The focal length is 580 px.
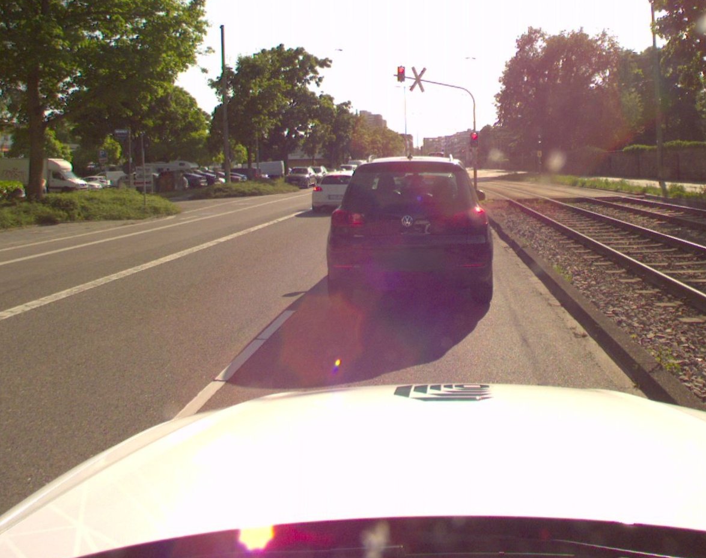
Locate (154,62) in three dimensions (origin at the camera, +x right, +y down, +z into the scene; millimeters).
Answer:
(-6717, -7358, 20057)

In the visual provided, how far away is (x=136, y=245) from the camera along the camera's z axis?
12857mm

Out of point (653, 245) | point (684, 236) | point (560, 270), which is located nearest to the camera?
point (560, 270)

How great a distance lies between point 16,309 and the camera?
7071mm

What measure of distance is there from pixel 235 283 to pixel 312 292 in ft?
4.29

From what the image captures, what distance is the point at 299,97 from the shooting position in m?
48.3

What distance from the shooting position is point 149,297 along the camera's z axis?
7.47 metres

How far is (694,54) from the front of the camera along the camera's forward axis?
22580 mm

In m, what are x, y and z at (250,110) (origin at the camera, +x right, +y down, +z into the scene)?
(-6.75, -11.09, 38.81)

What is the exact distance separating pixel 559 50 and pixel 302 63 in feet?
108

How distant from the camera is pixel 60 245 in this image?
46.3 feet

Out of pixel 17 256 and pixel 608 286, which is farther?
pixel 17 256

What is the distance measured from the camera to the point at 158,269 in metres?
9.40

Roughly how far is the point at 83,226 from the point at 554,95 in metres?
56.9

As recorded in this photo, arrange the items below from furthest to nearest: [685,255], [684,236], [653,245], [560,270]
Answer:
1. [684,236]
2. [653,245]
3. [685,255]
4. [560,270]

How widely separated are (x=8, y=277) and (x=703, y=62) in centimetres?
2563

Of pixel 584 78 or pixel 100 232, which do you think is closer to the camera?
pixel 100 232

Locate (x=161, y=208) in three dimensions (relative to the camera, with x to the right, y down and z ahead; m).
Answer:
(-6.97, -2.70, 22.77)

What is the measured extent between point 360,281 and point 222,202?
24.2m

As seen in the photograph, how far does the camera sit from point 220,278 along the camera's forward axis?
854 centimetres

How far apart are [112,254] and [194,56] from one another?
614 inches

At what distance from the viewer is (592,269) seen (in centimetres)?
816
